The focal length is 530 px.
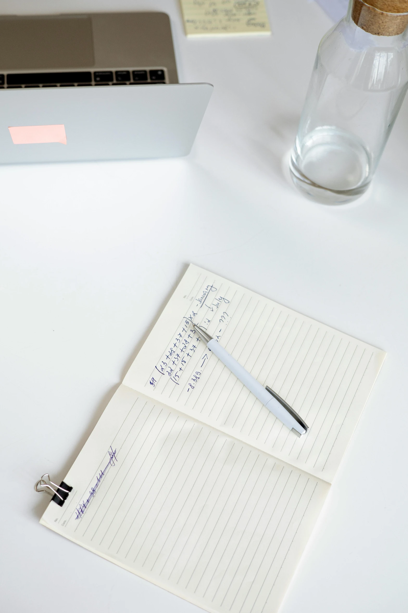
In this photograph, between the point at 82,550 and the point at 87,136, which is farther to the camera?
the point at 87,136

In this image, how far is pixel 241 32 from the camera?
92cm

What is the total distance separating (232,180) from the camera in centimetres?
79

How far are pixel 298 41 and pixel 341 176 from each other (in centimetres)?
30

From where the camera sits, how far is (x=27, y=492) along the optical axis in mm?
571

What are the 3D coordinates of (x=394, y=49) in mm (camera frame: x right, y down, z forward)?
(238, -322, 669)

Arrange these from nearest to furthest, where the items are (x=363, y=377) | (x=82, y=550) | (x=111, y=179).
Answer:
(x=82, y=550)
(x=363, y=377)
(x=111, y=179)

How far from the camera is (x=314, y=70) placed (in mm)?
724

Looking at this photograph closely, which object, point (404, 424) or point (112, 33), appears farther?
point (112, 33)

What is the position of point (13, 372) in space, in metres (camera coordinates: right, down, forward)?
(-0.22, 0.08, 0.63)

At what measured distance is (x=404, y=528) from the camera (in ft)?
1.93

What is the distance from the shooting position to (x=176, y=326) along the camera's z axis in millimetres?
667

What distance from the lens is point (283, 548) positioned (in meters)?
0.56

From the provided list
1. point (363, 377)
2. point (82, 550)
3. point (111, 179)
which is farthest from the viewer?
point (111, 179)

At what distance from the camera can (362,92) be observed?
2.36ft

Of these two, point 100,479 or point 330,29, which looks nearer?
point 100,479

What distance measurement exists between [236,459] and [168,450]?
77 millimetres

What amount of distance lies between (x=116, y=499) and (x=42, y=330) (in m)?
0.22

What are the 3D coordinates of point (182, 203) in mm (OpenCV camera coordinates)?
(-31, -147, 764)

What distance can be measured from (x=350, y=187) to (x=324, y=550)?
0.49 m

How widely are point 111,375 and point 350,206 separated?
42 centimetres

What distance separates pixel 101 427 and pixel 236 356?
0.18 metres

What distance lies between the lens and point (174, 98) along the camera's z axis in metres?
0.66
